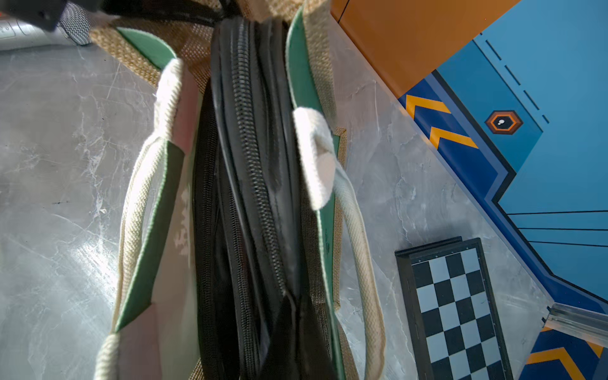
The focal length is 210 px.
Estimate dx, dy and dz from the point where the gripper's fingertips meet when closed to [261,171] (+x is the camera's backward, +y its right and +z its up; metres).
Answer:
(0.019, -0.014, 0.056)

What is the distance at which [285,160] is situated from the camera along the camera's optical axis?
7.5cm

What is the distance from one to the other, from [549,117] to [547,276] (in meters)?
0.36

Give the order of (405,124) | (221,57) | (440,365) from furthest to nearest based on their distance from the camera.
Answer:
(405,124) > (440,365) > (221,57)

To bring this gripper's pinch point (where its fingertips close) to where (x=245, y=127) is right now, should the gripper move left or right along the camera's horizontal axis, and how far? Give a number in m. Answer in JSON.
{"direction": "left", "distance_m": 0.019}

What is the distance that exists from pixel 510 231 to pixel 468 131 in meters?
0.23

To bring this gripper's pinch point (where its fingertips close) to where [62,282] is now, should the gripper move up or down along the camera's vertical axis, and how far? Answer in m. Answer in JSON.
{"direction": "down", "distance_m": 0.066}

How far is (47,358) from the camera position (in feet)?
0.86

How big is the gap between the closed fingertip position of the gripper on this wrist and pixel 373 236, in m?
0.32

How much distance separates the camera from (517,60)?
301 millimetres

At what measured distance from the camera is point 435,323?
1.150 ft

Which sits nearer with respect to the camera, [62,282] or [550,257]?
[62,282]

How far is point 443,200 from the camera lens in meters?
0.43

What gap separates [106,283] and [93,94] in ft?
0.83

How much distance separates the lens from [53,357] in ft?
0.87

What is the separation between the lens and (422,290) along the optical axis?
35.3cm

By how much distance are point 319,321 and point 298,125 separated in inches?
2.63

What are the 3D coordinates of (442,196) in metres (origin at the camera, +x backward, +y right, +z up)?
(-0.432, 0.293, -0.019)

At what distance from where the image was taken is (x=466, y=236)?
0.43 meters

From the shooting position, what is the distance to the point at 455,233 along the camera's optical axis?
426 mm

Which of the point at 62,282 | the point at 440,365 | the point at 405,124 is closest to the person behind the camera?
the point at 62,282

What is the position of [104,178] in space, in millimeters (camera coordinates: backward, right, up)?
(-301, -274, 11)

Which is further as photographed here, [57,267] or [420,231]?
[420,231]

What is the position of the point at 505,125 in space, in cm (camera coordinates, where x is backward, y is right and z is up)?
(-36.2, 35.3, 9.8)

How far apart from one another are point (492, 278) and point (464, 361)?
0.17 meters

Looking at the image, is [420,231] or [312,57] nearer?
[312,57]

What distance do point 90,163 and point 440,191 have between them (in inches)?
23.54
